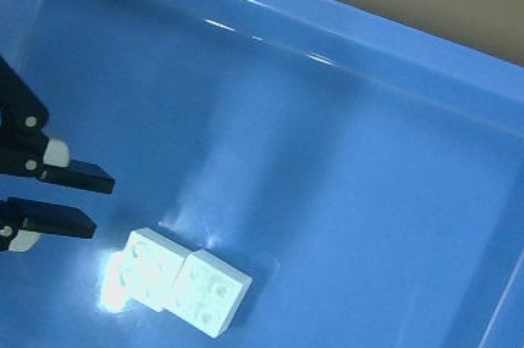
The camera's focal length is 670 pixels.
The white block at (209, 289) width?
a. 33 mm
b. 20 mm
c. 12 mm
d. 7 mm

a

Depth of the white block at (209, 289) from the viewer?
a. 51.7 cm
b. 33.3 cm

b

